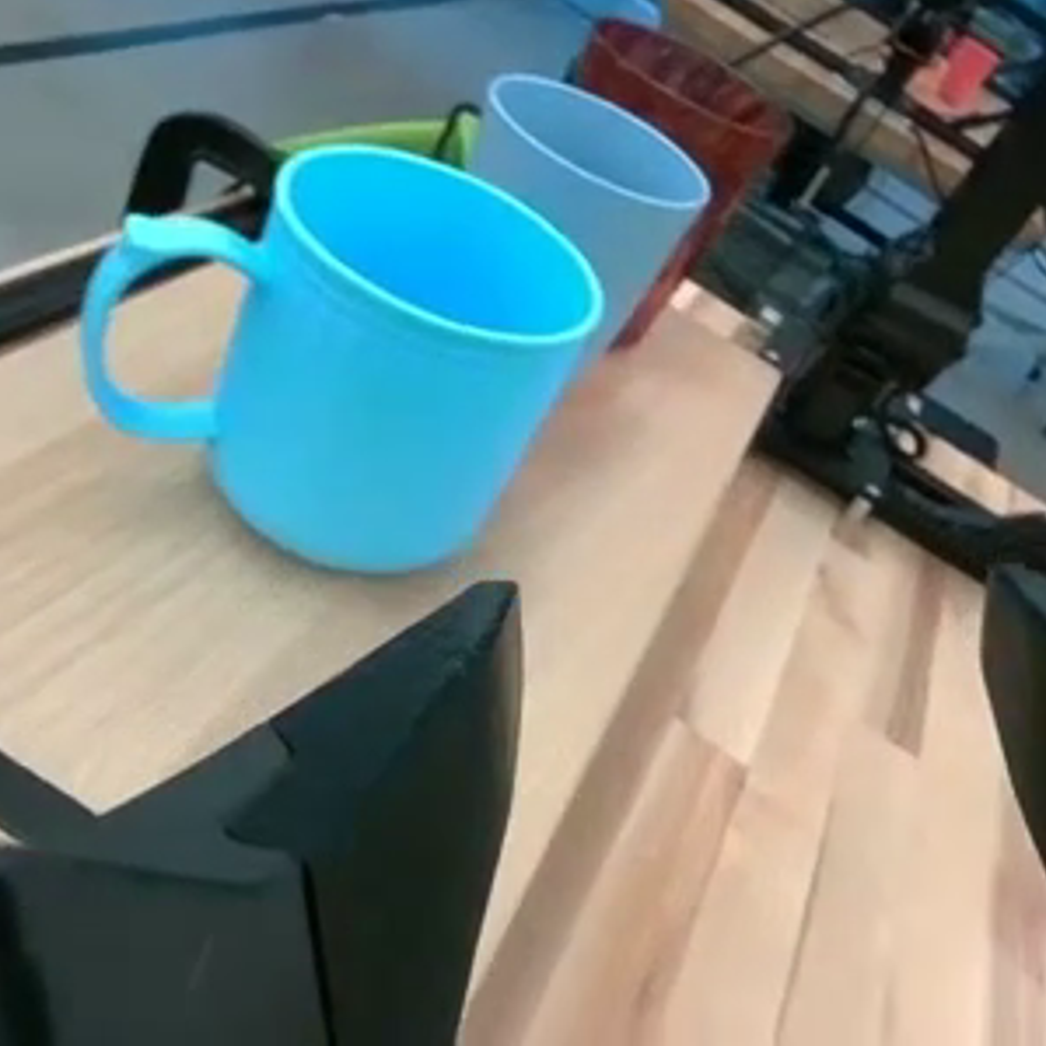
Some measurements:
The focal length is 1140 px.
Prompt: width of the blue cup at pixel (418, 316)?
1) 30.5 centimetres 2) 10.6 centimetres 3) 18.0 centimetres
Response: 2

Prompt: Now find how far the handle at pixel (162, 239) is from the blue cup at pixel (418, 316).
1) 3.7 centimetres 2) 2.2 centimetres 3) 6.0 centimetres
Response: 3

